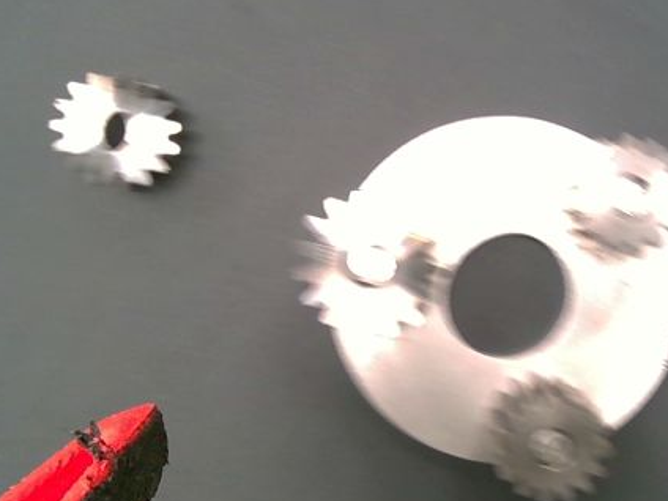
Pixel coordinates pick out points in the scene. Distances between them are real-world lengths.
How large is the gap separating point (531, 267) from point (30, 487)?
0.20 metres

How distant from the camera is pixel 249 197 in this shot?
0.836ft

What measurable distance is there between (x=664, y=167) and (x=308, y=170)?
138 mm

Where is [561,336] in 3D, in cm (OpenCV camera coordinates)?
(9.4, 3.5, 23.9)

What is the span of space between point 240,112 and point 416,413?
14.2 cm

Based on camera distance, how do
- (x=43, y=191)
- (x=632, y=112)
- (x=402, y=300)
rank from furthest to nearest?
(x=43, y=191)
(x=632, y=112)
(x=402, y=300)

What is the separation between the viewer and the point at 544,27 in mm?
237

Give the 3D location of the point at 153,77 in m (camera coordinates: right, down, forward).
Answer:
(-0.072, -0.070, 0.256)

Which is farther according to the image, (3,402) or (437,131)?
(3,402)

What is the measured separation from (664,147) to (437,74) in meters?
0.10

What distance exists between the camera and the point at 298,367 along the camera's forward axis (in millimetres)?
259

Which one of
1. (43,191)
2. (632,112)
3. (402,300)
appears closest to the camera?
(402,300)

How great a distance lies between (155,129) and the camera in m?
0.24

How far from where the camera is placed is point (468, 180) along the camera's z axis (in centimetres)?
23.7

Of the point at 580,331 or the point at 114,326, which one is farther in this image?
the point at 114,326

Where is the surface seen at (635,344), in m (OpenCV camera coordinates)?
(0.125, 0.039, 0.237)

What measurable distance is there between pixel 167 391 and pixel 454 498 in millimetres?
132

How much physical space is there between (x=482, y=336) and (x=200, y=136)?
0.14 meters

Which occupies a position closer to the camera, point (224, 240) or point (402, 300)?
point (402, 300)

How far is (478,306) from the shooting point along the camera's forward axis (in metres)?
0.24

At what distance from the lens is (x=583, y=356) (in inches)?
9.41

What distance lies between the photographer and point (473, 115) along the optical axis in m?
0.24

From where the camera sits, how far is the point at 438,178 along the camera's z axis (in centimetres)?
23.8
